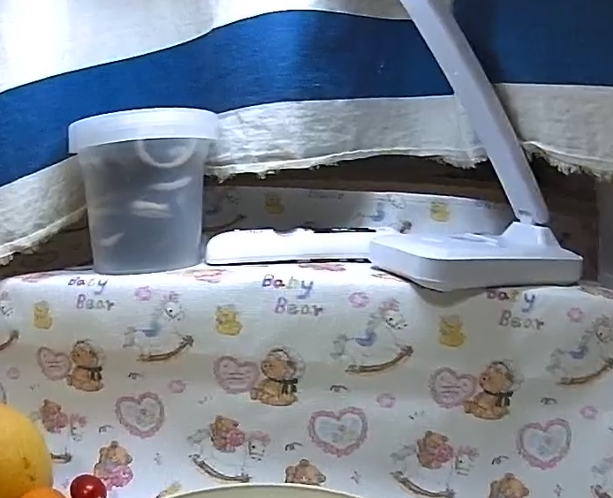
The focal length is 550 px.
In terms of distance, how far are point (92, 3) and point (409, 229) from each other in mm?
307

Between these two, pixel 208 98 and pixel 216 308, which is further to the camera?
pixel 208 98

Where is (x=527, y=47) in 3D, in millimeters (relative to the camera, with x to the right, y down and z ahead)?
(128, -128, 291)

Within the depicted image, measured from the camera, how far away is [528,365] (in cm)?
30.2

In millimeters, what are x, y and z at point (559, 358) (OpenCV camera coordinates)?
(154, 60, 299)

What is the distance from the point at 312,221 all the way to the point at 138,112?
6.55 inches

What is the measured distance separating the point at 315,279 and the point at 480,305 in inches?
3.85

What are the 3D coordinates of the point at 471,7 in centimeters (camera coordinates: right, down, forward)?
(10.1, -16.0, 31.3)

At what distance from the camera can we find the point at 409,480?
1.027ft

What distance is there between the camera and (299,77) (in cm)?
35.1

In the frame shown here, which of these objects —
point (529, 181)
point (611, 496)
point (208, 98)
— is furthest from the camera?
point (208, 98)

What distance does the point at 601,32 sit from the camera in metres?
0.26

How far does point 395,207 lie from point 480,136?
3.86 inches

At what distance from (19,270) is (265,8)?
260 millimetres

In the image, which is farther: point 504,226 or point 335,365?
point 504,226

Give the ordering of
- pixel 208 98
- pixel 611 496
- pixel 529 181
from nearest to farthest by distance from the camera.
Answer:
pixel 611 496 → pixel 529 181 → pixel 208 98

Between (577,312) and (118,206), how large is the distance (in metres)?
0.29

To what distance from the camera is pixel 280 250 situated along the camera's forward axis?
37.0 cm

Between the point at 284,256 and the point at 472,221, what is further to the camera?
the point at 472,221

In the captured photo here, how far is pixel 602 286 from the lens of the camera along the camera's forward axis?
1.095ft

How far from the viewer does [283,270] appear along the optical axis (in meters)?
0.33

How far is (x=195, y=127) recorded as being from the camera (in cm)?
34.6

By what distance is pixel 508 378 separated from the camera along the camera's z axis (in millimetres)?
304
